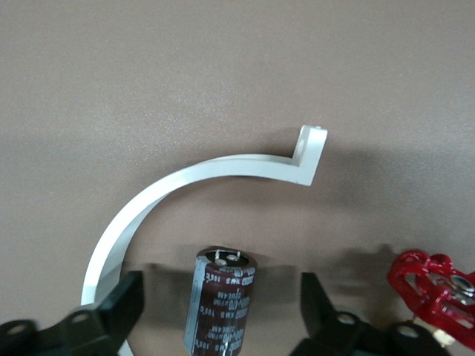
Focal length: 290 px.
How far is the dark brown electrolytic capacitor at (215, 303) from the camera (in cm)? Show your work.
True size ≈ 2.7 cm
Edges: (190, 299), (248, 308)
Size in the image = √((248 − 190)² + (308 − 299)²) = 59 px
Depth = focal length × true size / size in the image = 290 × 2.7 / 59 = 13.3 cm
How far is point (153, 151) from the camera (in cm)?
15.3
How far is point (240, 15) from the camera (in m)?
0.145
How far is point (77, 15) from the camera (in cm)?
14.9
